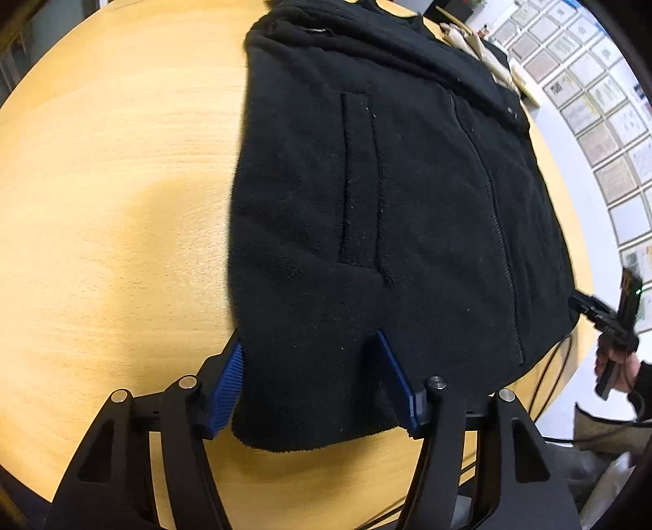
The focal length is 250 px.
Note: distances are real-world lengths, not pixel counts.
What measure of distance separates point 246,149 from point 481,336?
0.212 m

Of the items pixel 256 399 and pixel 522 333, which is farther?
pixel 522 333

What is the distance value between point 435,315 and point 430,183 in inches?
3.83

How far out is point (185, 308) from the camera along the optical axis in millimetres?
114

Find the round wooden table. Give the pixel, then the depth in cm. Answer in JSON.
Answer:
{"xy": [114, 195], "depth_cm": 11.4}

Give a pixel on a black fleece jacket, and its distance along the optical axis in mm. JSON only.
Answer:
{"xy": [387, 195], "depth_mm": 152}

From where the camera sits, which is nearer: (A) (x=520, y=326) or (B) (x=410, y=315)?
(B) (x=410, y=315)

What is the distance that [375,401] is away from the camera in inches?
4.60

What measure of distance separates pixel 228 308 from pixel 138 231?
0.228 ft

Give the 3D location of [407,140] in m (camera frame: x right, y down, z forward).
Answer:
(0.073, -0.101, 0.172)

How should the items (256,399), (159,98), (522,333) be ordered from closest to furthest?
1. (256,399)
2. (159,98)
3. (522,333)

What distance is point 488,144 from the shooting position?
229 mm

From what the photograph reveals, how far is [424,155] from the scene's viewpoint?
17.5cm

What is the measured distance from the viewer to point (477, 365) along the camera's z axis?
0.493ft

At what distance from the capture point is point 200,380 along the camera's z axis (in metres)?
0.071

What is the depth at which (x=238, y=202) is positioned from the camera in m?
0.130

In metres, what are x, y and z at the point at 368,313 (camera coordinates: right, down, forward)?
(0.027, 0.024, 0.127)

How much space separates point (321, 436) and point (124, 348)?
11.2cm

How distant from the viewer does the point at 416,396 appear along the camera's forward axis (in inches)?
2.61
